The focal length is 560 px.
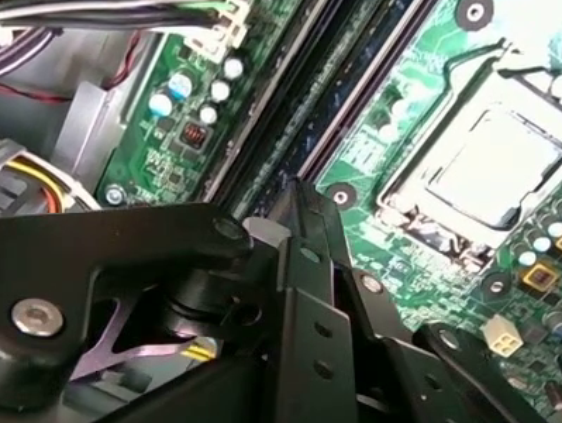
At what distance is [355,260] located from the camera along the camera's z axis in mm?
223

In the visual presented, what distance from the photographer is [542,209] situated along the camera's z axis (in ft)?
0.687

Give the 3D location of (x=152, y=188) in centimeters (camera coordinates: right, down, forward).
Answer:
(-4.9, -0.9, 21.2)

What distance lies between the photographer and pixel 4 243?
8.0cm

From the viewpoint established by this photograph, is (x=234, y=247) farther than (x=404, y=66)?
No

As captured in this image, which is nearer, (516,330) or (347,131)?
(347,131)

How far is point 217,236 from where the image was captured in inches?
4.39

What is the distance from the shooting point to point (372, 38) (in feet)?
0.586

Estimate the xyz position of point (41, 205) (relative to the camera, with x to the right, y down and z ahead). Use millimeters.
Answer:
(-82, -2, 189)

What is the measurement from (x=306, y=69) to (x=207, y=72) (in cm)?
3.3

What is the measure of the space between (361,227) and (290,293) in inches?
4.78

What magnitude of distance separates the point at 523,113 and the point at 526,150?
1.3cm

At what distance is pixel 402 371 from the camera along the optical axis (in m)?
0.092

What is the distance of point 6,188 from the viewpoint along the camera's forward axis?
0.218 m

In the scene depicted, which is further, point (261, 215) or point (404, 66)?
point (261, 215)

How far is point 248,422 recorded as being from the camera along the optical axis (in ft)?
0.244

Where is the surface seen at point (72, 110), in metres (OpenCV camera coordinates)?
(-0.076, -0.037, 0.205)

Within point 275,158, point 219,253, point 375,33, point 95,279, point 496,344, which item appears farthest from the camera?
point 496,344

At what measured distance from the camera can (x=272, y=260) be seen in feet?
0.405

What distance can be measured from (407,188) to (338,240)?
0.227ft

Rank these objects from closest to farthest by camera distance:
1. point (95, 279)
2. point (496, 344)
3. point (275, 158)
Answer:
point (95, 279) < point (275, 158) < point (496, 344)

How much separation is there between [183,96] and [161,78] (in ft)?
0.038

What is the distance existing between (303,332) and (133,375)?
208 millimetres
